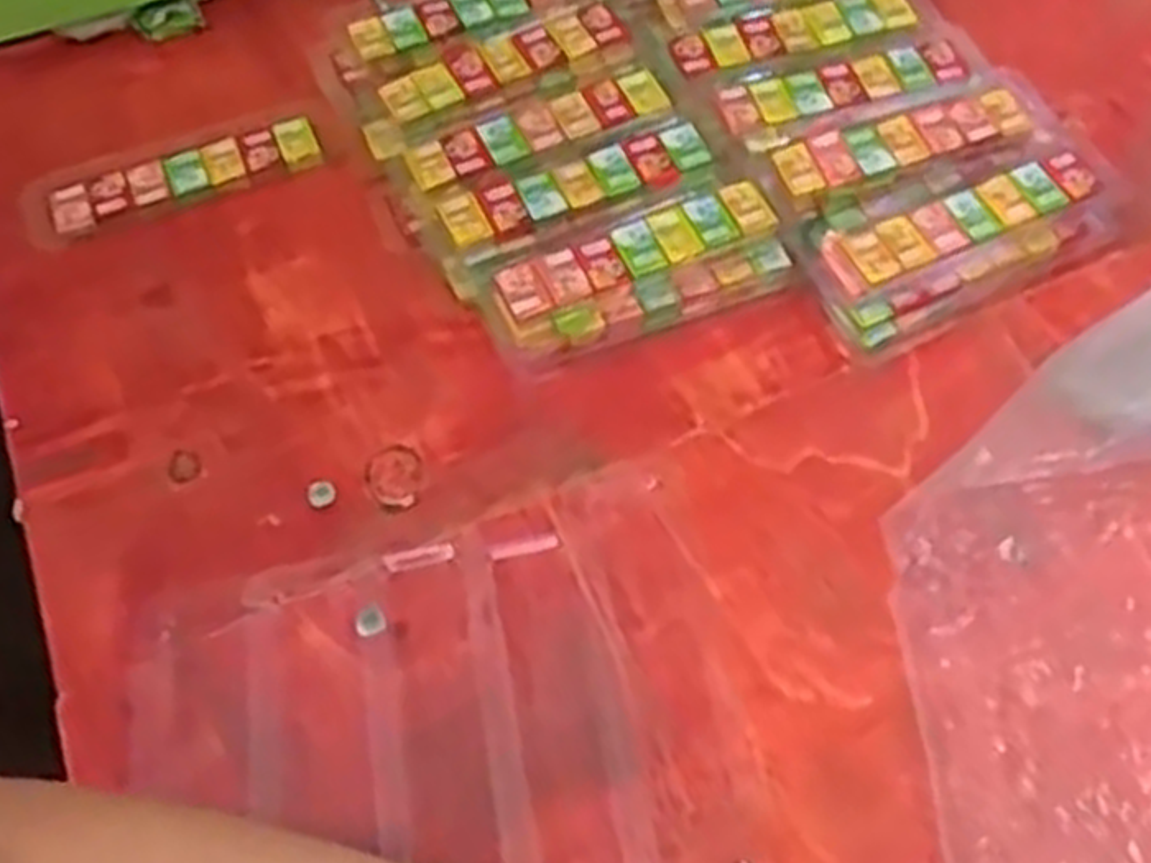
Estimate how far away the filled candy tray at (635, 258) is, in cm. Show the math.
Edges: (488, 325), (780, 222)
True size ≈ 13.0 cm
Size in pixels = √((780 - 488)² + (325 - 222)²) = 310 px
Focal length ≈ 1280 px
Distance from the camera = focal length × true size / size in pixels = 1280 × 13.0 / 310 = 53.7 cm
